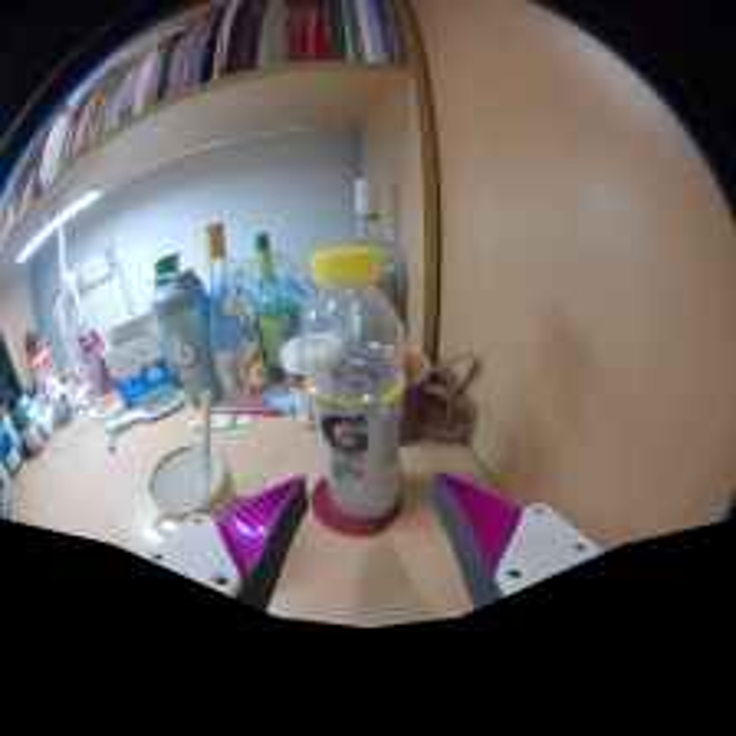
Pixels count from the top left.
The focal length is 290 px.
In this photo, of the red coaster at pixel (356, 527) and the bottle at pixel (356, 395), the more distant one is the red coaster.
The real-world width of the bottle at pixel (356, 395) is close to 0.063 m.
